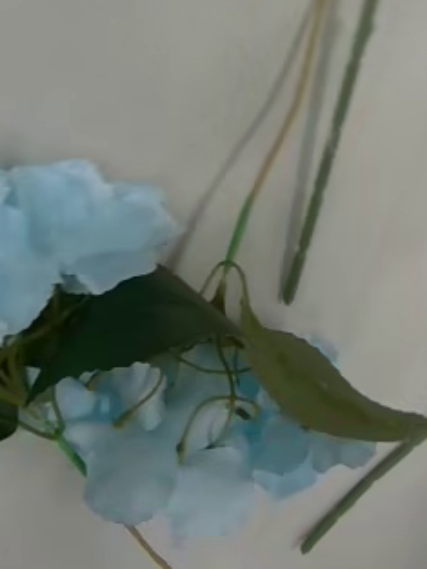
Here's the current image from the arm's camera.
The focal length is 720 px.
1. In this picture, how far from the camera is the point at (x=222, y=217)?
Close to 34.1 centimetres.
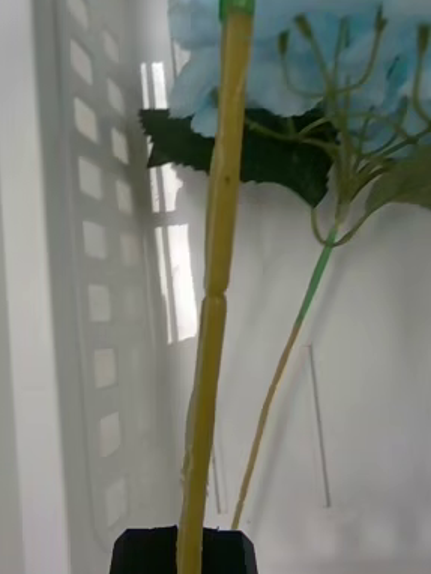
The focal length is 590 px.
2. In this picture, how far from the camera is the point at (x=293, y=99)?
Close to 24.0 centimetres.
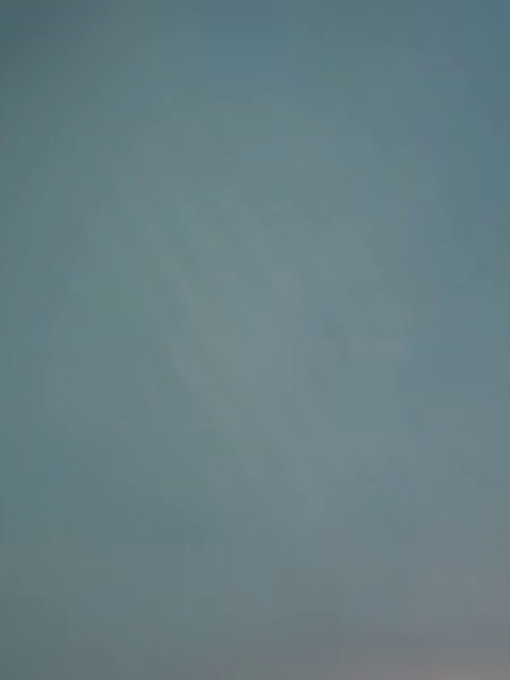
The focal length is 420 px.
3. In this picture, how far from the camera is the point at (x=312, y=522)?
Close to 31.9 centimetres.
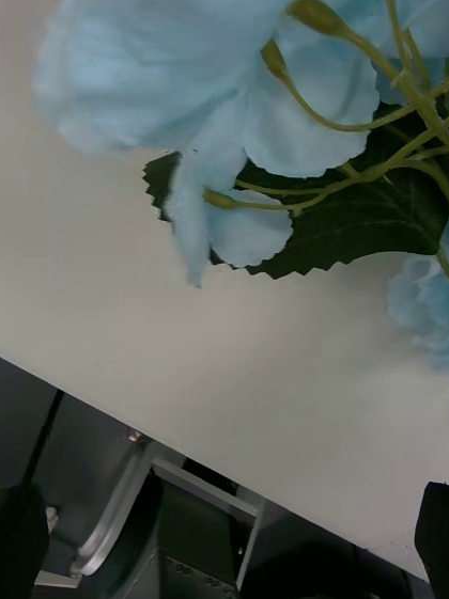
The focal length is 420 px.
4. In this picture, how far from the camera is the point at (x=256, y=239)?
Close to 11.4 centimetres.
